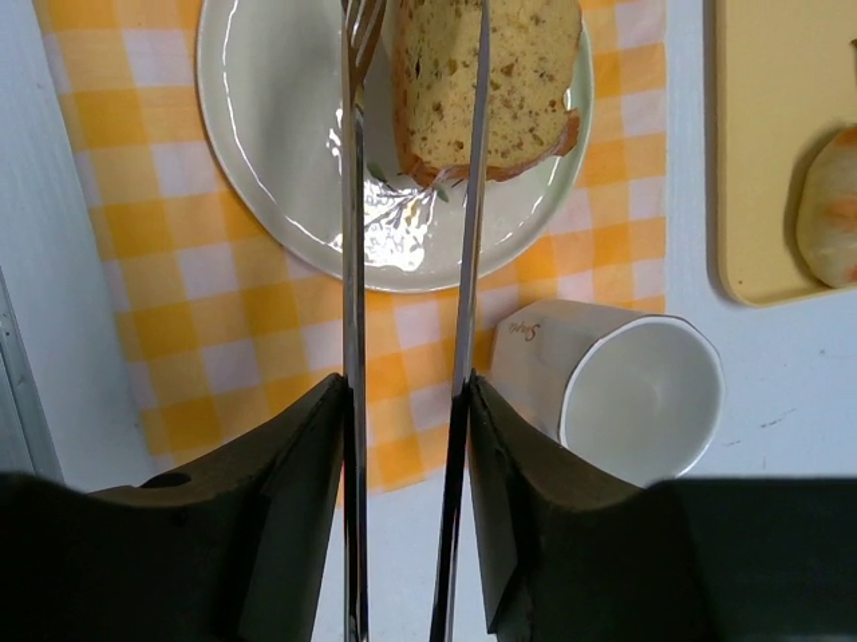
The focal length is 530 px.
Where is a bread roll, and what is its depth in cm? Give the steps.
Location: (828, 201)
Edges: (826, 146), (826, 284)
Apparent span = 284 - 146 = 138 px
True span: about 9.4 cm
Depth = focal length * true span / apparent span = 530 * 9.4 / 138 = 36.1 cm
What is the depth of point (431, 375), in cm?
31.1
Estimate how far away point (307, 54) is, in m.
0.259
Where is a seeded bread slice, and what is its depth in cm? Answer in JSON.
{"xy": [533, 32], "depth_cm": 22.5}
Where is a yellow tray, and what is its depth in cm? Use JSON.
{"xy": [786, 60], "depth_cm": 34.3}
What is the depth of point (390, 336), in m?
0.299
